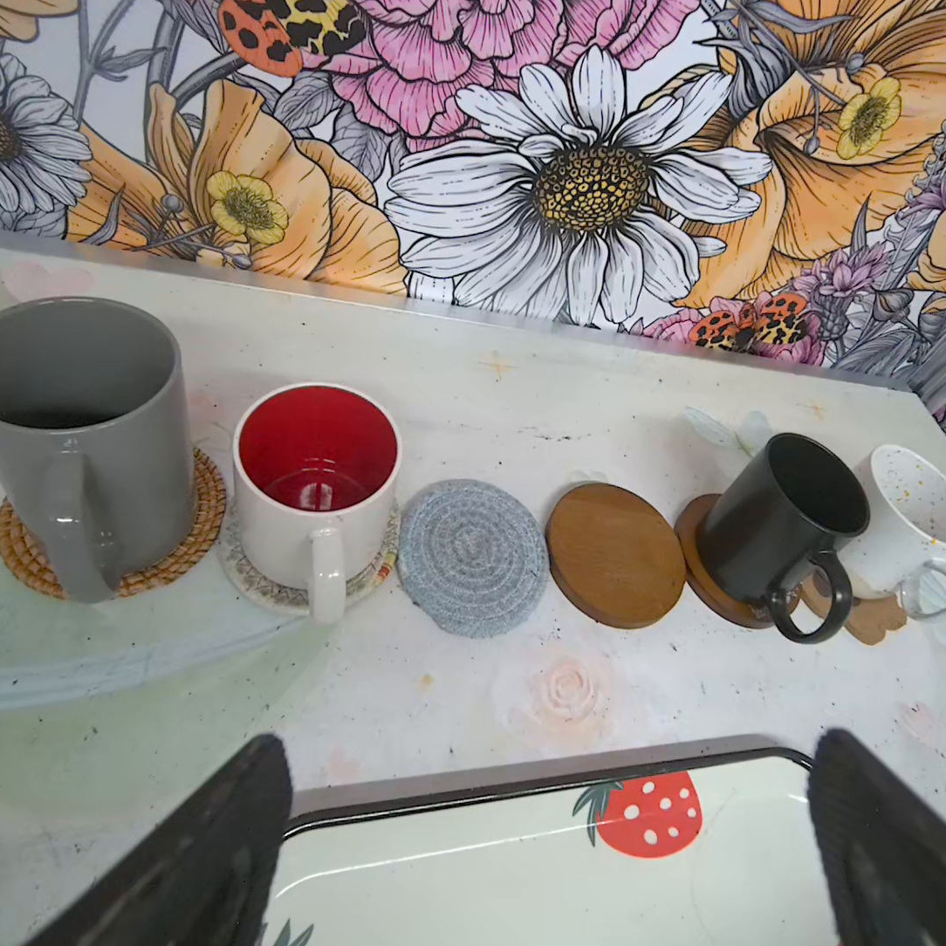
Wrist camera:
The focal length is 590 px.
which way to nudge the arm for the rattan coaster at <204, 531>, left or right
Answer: left
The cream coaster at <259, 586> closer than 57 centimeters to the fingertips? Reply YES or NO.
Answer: YES
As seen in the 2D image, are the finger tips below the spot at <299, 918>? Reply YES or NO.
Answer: NO
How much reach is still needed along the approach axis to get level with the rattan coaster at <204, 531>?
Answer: approx. 22.8 centimeters
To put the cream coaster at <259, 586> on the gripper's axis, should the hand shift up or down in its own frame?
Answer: down
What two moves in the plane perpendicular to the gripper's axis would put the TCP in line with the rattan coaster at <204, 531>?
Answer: 20.2 centimeters to the left, 11.5 centimeters down
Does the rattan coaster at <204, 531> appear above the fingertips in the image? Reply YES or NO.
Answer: YES
